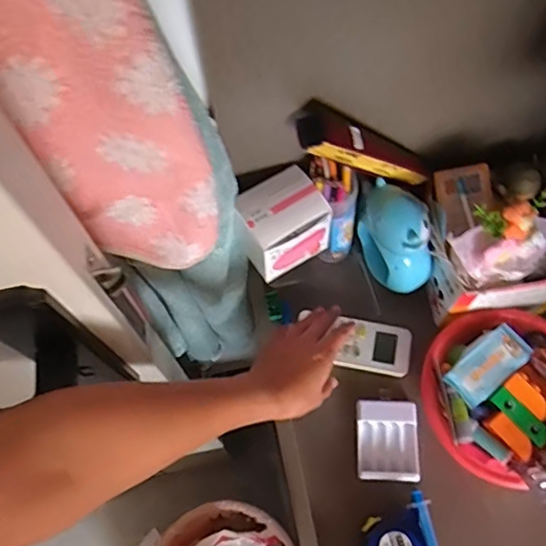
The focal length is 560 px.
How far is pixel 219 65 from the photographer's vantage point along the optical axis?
16.83 inches

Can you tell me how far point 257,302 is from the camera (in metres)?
0.65

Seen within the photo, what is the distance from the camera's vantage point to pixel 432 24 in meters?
0.45

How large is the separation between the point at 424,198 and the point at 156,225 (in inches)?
11.80

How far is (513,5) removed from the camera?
441mm

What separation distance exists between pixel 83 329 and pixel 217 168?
0.18 m

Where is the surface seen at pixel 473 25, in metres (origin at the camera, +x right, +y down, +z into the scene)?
(0.163, -0.200, 0.453)

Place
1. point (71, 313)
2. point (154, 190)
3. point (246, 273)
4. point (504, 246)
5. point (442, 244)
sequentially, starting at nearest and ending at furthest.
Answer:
point (71, 313), point (154, 190), point (504, 246), point (442, 244), point (246, 273)

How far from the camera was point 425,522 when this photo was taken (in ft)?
1.78

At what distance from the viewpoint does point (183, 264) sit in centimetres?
49.6

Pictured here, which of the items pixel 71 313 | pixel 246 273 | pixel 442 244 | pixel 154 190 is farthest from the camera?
pixel 246 273

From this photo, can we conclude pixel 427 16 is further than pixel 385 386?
No

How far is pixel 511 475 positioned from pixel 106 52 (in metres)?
0.51

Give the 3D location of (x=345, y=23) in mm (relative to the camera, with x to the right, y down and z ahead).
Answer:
(55, -189, 424)

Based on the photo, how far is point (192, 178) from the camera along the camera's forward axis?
40.2cm

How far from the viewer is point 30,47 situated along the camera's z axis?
298mm

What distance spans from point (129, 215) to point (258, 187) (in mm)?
146

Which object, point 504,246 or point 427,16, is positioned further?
point 504,246

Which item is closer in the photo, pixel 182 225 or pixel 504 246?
pixel 182 225

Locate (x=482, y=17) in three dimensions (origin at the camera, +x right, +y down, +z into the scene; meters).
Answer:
(0.167, -0.204, 0.448)

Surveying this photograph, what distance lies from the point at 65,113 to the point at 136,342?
19.1 cm

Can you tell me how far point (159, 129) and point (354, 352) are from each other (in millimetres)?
360

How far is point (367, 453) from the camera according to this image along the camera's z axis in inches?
22.80
